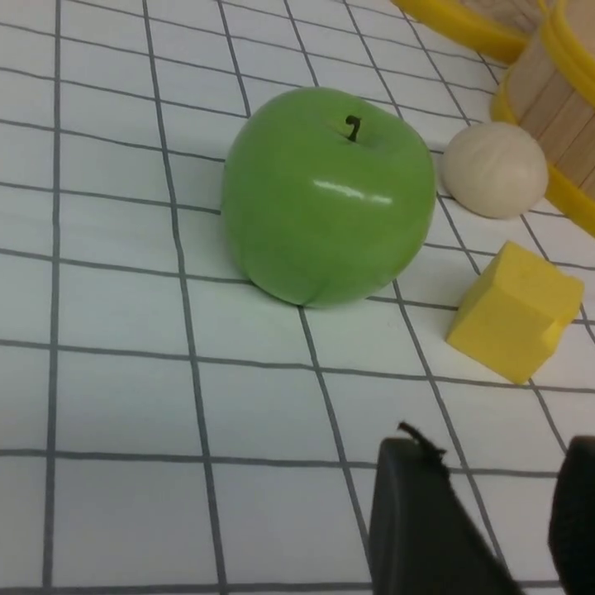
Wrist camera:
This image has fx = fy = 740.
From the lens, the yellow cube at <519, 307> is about 28.1 cm away.
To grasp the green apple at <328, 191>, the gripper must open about 7.5 cm.
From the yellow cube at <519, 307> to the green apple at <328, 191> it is 9.3 cm.
